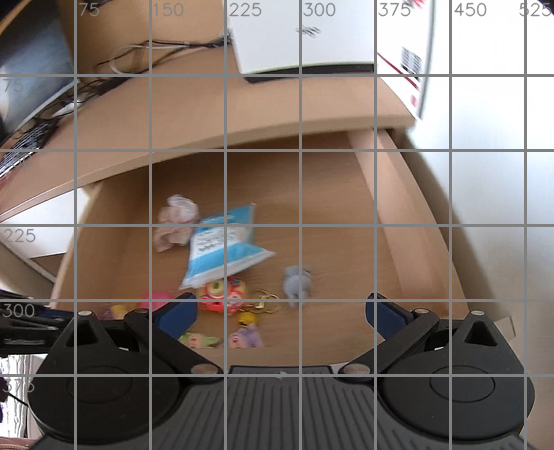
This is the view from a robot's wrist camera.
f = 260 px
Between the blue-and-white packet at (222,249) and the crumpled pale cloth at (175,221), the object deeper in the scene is the crumpled pale cloth.
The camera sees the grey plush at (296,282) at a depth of 33.1 centimeters.
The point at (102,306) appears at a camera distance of 34.6 centimeters.
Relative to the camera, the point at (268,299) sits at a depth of 35.2 centimeters.
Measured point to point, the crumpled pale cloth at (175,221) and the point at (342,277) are 27.4 centimeters apart.
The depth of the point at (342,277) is 35.4 centimeters.
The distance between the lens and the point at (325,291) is 34.8 centimeters.
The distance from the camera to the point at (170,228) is 40.1 centimeters.
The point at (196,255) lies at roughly 34.1 centimeters from the camera.
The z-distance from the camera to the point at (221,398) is 4.8 centimeters.
